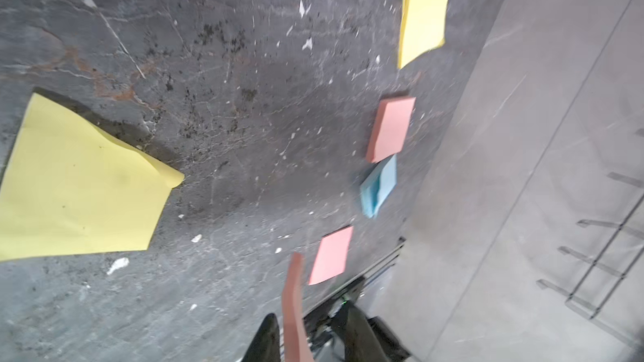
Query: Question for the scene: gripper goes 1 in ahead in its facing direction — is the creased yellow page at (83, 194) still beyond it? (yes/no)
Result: yes
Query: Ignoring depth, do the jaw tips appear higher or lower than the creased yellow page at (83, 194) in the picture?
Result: lower
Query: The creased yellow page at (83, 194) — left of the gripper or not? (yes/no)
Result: yes
